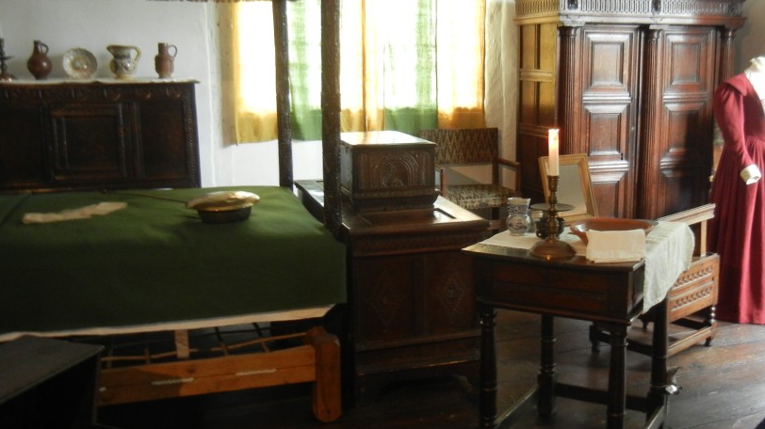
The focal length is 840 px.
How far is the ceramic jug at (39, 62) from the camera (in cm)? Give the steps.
Endpoints: (34, 40), (43, 79)
True span ≈ 24.4 cm
Apparent span = √((43 - 34)² + (79 - 40)²) = 40 px
Distance from the camera = focal length · true span / apparent span = 840 · 24.4 / 40 = 512.4 cm
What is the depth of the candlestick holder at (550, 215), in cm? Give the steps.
Endpoints: (557, 175), (537, 258)
True span ≈ 28.0 cm
Apparent span = √((557 - 537)² + (258 - 175)²) = 85 px
Distance from the camera = focal length · true span / apparent span = 840 · 28.0 / 85 = 276.7 cm
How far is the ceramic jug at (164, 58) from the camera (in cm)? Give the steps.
Endpoints: (167, 42), (161, 79)
True span ≈ 21.2 cm
Apparent span = √((167 - 161)² + (79 - 42)²) = 37 px
Distance from the camera = focal length · true span / apparent span = 840 · 21.2 / 37 = 481.3 cm
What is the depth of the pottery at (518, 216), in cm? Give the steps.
Endpoints: (518, 196), (518, 235)
True span ≈ 13.7 cm
Apparent span = 235 - 196 = 39 px
Distance from the camera = focal length · true span / apparent span = 840 · 13.7 / 39 = 295.1 cm
